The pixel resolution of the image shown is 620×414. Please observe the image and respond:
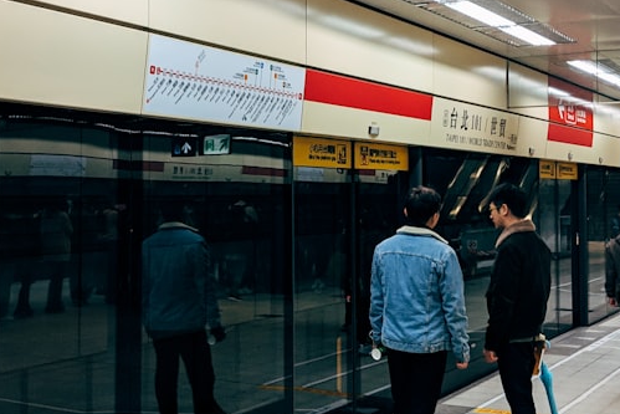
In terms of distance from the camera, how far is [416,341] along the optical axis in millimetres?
4587

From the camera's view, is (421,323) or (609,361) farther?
(609,361)

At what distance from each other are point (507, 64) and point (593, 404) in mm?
3348

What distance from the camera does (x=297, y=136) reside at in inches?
221

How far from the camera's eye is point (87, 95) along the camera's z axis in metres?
3.77

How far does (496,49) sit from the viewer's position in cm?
818

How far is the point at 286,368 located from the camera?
5404 millimetres

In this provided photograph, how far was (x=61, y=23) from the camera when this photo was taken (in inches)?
142

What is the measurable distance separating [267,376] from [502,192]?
66.0 inches

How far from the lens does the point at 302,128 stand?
5426 millimetres

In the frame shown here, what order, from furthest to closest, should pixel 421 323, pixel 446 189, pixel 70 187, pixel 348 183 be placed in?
pixel 446 189
pixel 348 183
pixel 421 323
pixel 70 187

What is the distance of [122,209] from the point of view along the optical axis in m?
4.15

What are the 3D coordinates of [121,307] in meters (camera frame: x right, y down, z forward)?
(-0.86, 0.46, 4.15)

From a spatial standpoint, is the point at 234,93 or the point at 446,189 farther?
the point at 446,189

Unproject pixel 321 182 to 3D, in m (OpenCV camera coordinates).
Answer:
(0.07, -0.16, 5.98)

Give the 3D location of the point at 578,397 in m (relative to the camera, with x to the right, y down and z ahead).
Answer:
(2.02, 1.43, 7.15)

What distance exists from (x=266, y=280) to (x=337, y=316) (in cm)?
118

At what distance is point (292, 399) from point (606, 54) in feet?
16.0

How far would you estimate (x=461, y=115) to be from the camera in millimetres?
7650

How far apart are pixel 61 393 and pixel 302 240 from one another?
2.22 meters

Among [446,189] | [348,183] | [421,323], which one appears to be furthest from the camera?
[446,189]

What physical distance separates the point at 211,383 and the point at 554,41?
453 cm
